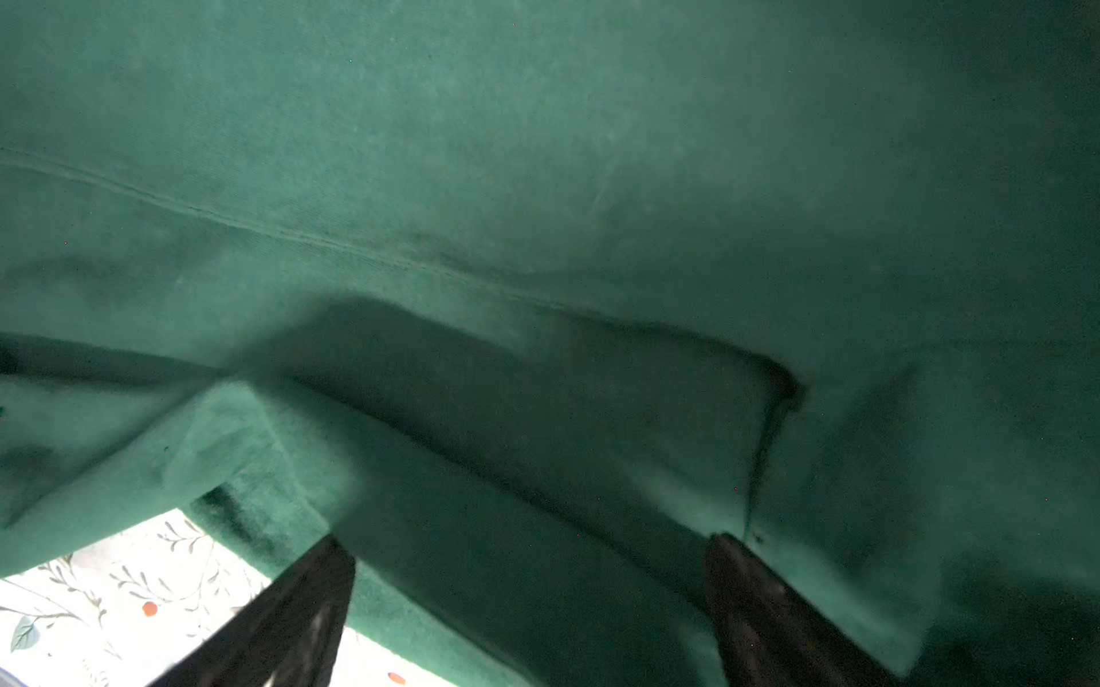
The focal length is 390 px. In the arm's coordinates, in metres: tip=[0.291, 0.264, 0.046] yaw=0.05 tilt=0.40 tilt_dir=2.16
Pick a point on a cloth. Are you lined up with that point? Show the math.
Cloth: pixel (536, 178)
Spot straight below the gripper: (548, 486)
Error right in the picture ≈ -0.004 m
Error up in the picture ≈ 0.088 m
Picture right, in the arm's axes = (cos(yaw), sin(yaw)) = (cos(0.05), sin(0.05)) = (0.999, 0.050)
Picture up, in the arm's axes = (-sin(yaw), cos(yaw)) = (-0.050, 0.999)
Move = error right × picture right + error up × picture up = -0.004 × (0.999, 0.050) + 0.088 × (-0.050, 0.999) = (-0.008, 0.088) m
New position = tip + move = (0.291, 0.264) + (-0.008, 0.088) = (0.283, 0.352) m
Length of the move = √((-0.008)² + 0.088²) = 0.088 m
Lined up (within 0.02 m)? 0.088 ≥ 0.02, so no
